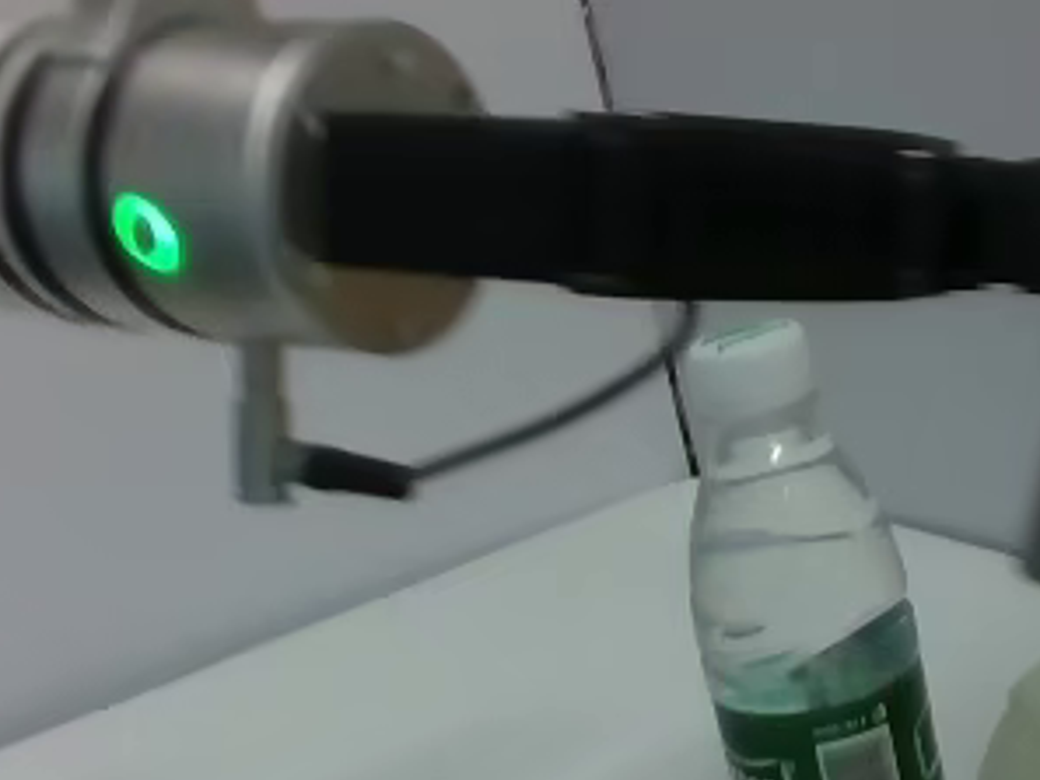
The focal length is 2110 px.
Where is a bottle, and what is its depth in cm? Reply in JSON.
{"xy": [803, 620], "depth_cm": 56.0}
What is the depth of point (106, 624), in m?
0.942
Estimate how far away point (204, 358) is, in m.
0.937
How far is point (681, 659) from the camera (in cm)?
84.0
